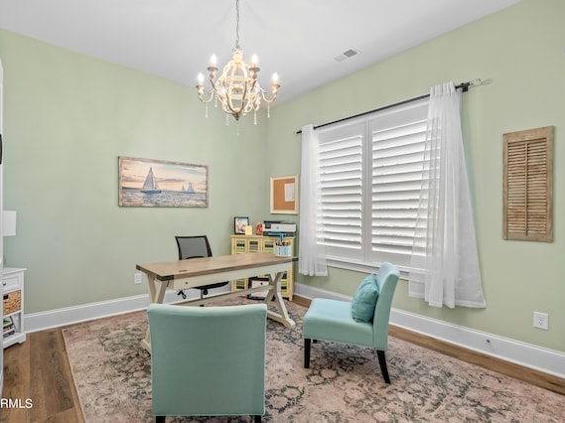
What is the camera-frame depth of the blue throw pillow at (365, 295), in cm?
232.0
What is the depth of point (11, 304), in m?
2.707
